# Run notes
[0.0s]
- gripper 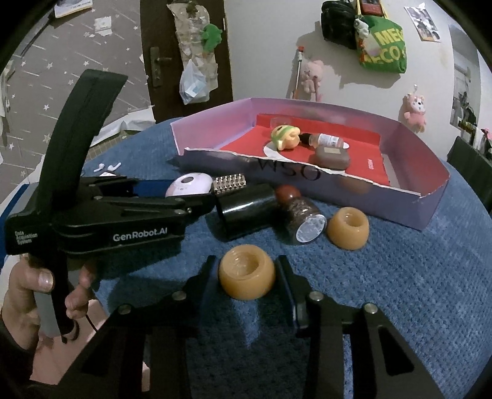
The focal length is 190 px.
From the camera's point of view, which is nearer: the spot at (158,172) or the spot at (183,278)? That would be the spot at (183,278).
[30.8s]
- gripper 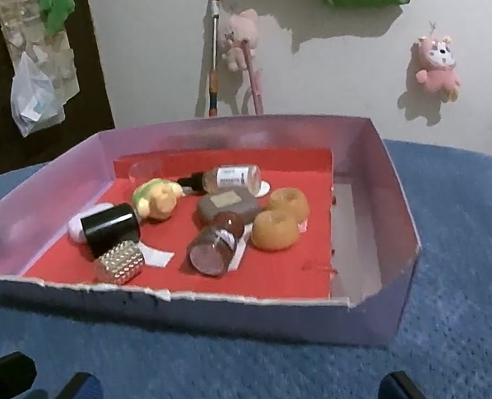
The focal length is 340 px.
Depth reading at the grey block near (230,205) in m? Looks like 0.278 m.
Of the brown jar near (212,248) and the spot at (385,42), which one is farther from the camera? The spot at (385,42) is farther.
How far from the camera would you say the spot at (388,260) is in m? Somewhere near 0.195 m.
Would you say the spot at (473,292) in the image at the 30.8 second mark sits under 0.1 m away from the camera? No
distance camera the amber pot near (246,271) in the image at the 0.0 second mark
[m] Around 0.112 m.
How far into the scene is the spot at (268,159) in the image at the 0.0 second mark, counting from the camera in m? About 0.165 m.
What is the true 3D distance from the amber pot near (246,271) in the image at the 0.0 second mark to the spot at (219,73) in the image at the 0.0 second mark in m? Close to 1.541 m.
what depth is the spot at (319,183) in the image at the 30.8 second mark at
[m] The camera is 0.329 m from the spot at (319,183) in the image at the 30.8 second mark.
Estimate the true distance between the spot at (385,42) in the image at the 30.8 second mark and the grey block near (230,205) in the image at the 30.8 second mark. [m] approx 1.199 m
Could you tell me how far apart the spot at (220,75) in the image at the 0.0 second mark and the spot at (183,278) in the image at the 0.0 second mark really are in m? Best guess: 1.541 m.
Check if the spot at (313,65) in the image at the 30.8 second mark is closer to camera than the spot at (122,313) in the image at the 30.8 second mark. No
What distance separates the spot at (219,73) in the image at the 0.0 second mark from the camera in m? Depth: 1.153 m.
